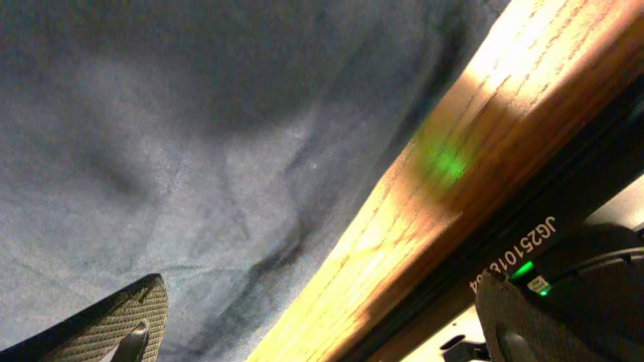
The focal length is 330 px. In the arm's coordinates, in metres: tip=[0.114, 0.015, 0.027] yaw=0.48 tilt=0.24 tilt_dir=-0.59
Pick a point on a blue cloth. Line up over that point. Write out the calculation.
Blue cloth: at (211, 120)
Going straight down, the gripper lands at: (305, 194)
Gap right in the image ≈ -0.031 m
Gap up in the image ≈ 0.035 m
Image right, in the arm's axes = (cos(yaw), sin(yaw)) = (cos(0.48), sin(0.48)) = (0.887, 0.462)
Image up, in the arm's axes = (-sin(yaw), cos(yaw)) = (-0.462, 0.887)
Move = gap right · image right + gap up · image up = -0.031 · (0.887, 0.462) + 0.035 · (-0.462, 0.887) = (-0.044, 0.017) m
New position = tip + move = (0.114, 0.015) + (-0.044, 0.017) = (0.070, 0.032) m
Distance to move = √((-0.044)² + 0.017²) = 0.047 m
Already lined up (within 0.02 m)? 0.047 ≥ 0.02, so no
